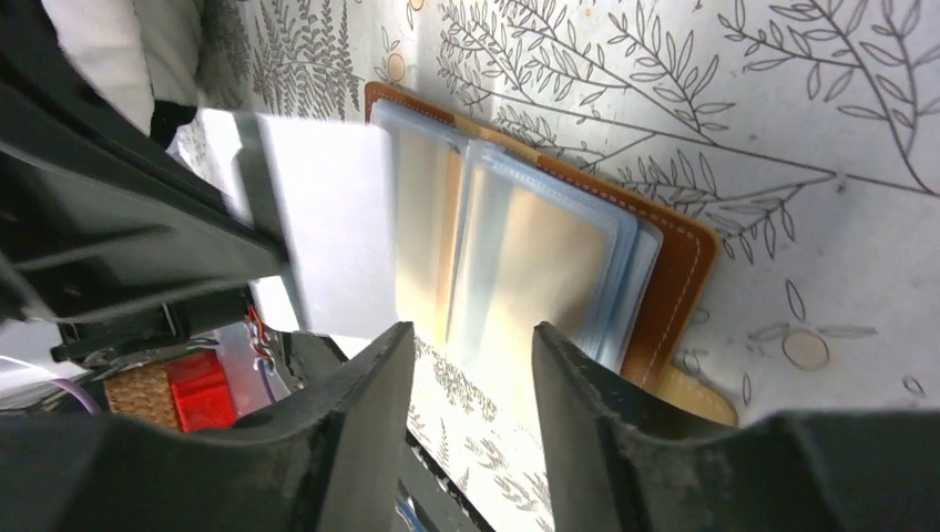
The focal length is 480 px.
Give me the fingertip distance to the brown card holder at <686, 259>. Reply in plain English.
The distance separating the brown card holder from the fingertips is 0.065 metres.

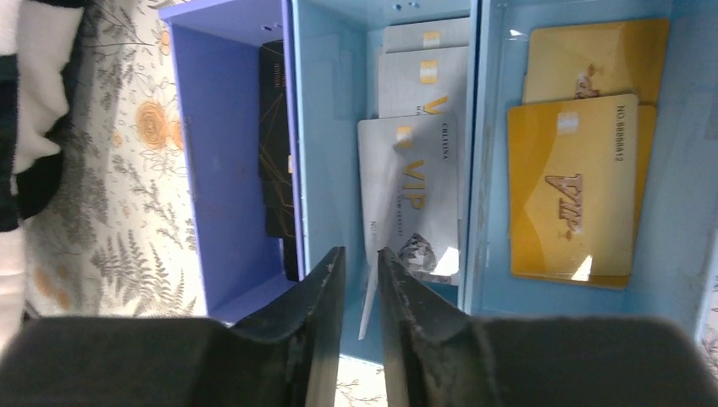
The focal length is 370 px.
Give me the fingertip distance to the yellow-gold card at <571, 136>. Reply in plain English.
The distance separating the yellow-gold card at <571, 136> from the fingertips is 0.114 metres.

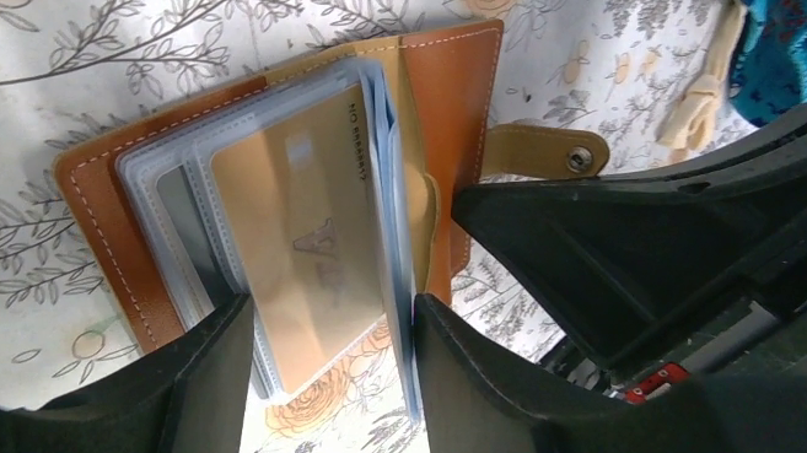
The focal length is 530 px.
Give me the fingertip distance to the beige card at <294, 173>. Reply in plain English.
The distance separating the beige card from the fingertips is 0.037 metres.

